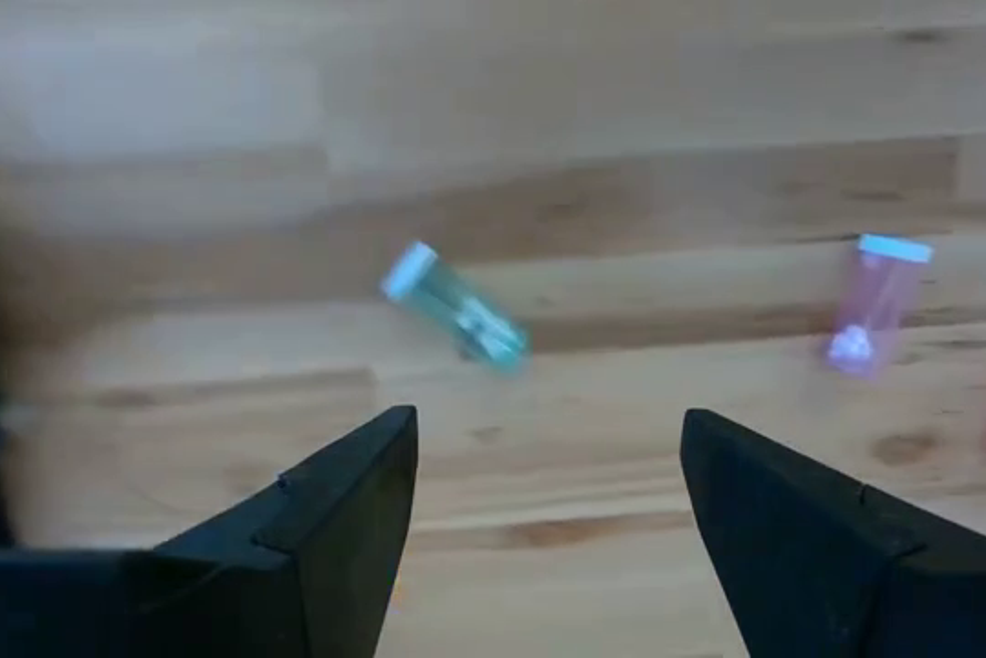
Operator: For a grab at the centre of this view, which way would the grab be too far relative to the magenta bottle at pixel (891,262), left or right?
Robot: left
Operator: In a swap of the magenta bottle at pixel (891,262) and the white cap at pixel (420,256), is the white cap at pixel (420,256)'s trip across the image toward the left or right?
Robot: right
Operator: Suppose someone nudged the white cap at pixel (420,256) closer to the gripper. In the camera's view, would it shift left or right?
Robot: right
